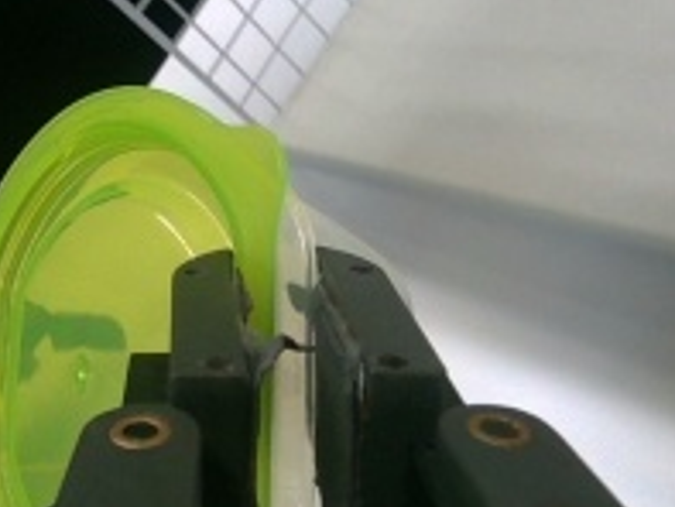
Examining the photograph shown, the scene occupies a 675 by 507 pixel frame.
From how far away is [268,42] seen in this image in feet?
1.586

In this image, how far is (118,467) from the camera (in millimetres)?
64

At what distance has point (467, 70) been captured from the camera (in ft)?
1.117

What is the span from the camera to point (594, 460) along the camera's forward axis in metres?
0.242

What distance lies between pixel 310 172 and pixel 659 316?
19.2cm

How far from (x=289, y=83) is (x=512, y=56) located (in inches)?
6.16

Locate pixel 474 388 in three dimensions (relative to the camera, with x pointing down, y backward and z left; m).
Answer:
(0.049, -0.278, -0.047)

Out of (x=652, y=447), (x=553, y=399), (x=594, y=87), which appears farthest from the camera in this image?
(x=594, y=87)

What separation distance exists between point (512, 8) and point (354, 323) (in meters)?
0.289

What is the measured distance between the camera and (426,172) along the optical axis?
0.324 meters

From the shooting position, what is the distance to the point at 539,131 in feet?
0.986

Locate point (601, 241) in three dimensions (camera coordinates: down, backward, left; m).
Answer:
(-0.004, -0.279, -0.090)

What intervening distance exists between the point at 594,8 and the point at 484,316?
131mm

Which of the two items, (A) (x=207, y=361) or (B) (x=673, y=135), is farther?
(B) (x=673, y=135)

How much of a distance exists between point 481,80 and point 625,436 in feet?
0.526

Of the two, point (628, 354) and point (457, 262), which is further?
point (457, 262)

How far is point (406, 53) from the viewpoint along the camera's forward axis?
0.373 m

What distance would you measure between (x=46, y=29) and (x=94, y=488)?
3.957 ft

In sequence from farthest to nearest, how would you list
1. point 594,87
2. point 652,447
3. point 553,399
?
point 594,87, point 553,399, point 652,447

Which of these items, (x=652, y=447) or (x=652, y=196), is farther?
(x=652, y=196)

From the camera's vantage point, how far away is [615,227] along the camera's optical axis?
0.263 metres

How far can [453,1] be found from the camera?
37.2 centimetres

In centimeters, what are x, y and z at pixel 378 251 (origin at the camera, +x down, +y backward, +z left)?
(-0.1, -33.8, -1.7)
